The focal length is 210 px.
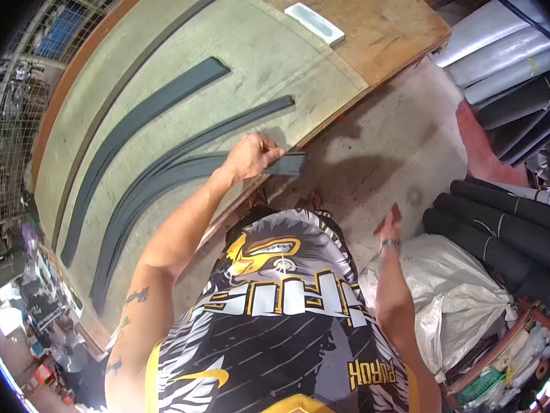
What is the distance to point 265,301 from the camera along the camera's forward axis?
22.4 cm

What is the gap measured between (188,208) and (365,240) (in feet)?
4.228

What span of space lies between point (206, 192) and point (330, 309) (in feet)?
0.886

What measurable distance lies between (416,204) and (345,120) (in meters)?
0.769

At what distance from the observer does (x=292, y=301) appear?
220mm

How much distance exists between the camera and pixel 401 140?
1207 mm

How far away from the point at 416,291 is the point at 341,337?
94.1cm

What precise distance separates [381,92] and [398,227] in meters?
1.084

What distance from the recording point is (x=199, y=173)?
52.2 centimetres

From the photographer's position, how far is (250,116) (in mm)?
465

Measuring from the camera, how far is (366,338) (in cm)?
18.5

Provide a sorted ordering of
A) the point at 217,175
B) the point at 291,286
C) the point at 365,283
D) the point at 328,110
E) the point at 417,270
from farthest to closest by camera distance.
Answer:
the point at 365,283 → the point at 417,270 → the point at 328,110 → the point at 217,175 → the point at 291,286

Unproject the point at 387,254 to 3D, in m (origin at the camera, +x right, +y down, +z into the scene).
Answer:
(0.308, 0.131, 0.511)

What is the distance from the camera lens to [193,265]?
4.534 feet

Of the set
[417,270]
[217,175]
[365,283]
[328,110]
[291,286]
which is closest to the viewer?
[291,286]

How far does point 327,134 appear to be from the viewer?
48.67 inches

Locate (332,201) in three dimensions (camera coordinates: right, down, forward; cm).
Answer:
(36.4, -3.0, 130.7)

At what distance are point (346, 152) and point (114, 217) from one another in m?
1.258

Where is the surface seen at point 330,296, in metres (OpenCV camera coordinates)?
(0.067, 0.109, 0.235)

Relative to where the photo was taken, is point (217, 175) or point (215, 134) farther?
point (215, 134)

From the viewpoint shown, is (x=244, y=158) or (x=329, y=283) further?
(x=244, y=158)

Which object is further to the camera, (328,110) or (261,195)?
(261,195)

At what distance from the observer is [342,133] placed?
4.053 ft
